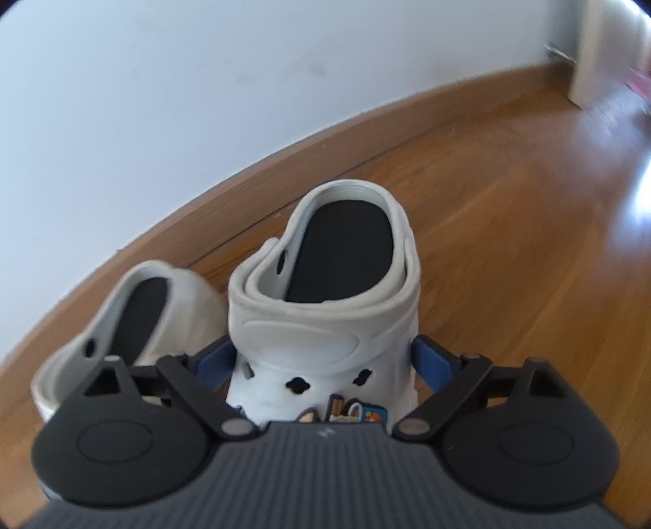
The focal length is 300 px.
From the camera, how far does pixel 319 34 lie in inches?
8.02

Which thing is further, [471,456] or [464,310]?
[464,310]

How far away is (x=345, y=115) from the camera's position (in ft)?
0.912

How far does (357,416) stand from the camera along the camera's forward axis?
0.341ft

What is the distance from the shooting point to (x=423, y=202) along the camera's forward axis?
0.797 ft

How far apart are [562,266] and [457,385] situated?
7.17 inches

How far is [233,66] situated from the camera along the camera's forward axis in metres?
0.191

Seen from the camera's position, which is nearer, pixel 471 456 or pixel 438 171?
pixel 471 456

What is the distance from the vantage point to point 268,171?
0.875ft

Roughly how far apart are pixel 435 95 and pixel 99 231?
39.7 cm

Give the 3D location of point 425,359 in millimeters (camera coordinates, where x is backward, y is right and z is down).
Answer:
(-111, 39, 36)

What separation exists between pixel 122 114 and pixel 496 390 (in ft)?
0.910

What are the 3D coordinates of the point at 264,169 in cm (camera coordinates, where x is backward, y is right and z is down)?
(-26.4, -6.0, -9.4)

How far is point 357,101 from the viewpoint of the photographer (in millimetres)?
273

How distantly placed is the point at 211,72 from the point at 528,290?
290 mm

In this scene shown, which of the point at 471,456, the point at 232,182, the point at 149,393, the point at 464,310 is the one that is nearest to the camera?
the point at 471,456

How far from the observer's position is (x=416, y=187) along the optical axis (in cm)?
25.4

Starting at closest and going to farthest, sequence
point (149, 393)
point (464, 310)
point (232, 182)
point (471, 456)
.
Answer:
1. point (471, 456)
2. point (149, 393)
3. point (464, 310)
4. point (232, 182)

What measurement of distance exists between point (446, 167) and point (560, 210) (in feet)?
0.395

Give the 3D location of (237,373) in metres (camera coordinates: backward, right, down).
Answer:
(-0.114, -0.037, 0.043)

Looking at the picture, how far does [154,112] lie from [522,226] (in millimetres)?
311

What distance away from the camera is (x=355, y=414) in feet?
0.343

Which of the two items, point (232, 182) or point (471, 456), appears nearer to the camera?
point (471, 456)
